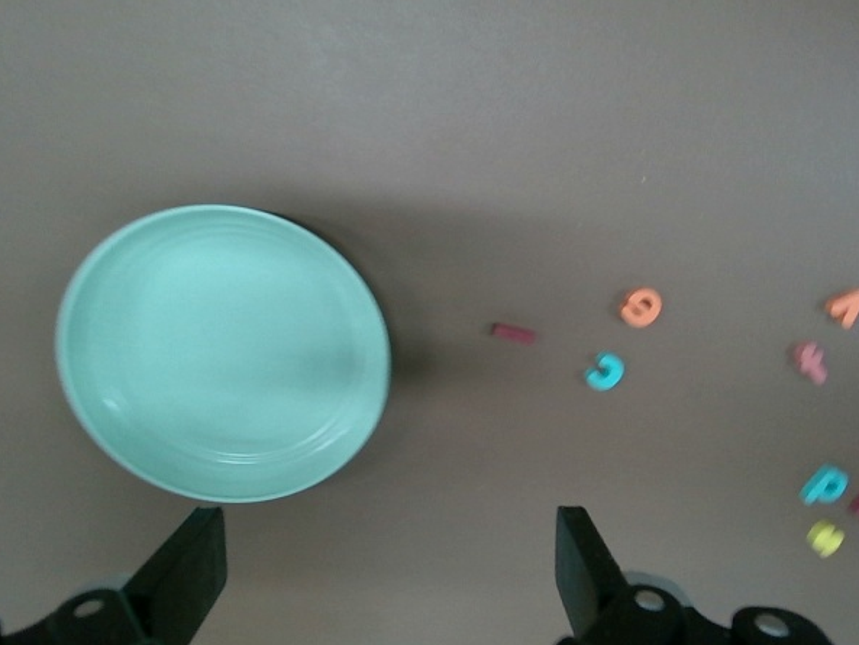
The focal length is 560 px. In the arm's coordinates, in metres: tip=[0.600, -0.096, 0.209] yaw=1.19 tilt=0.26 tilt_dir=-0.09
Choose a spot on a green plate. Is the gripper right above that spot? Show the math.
Green plate: at (225, 354)
Going straight down, the gripper lands at: (385, 295)
Gap right in the image ≈ -0.106 m
Gap up in the image ≈ -0.034 m
Image right, in the arm's axes = (cos(yaw), sin(yaw)) = (cos(1.19), sin(1.19)) = (0.372, 0.928)
Image up, in the arm's axes = (-sin(yaw), cos(yaw)) = (-0.928, 0.372)
Move = gap right · image right + gap up · image up = -0.106 · (0.372, 0.928) + (-0.034) · (-0.928, 0.372) = (-0.008, -0.111) m
Goal = tip + move = (0.600, -0.096) + (-0.008, -0.111) = (0.592, -0.207) m
Length of the move = √((-0.008)² + (-0.111)²) = 0.111 m
Lined up (within 0.02 m)? 0.111 ≥ 0.02, so no
